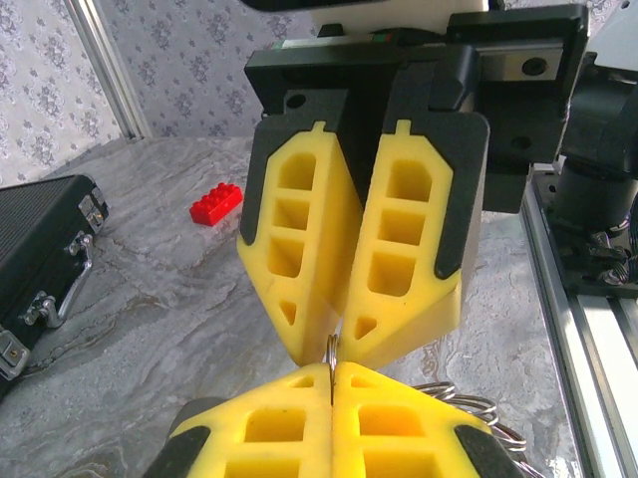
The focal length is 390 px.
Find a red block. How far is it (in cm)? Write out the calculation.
Position in the image: (222, 199)
Opposite edges: (195, 221), (237, 186)
Size in the image = √((237 - 195)² + (221 - 186)²) = 55 px
Physical size ≈ 6.8 cm
Depth = focal length · physical size / size in the image = 390 · 6.8 / 55 = 48.2 cm
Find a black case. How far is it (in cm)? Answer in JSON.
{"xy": [52, 218], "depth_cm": 39.2}
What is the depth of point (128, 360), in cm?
32.0
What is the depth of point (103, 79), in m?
0.761
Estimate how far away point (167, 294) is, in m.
0.380
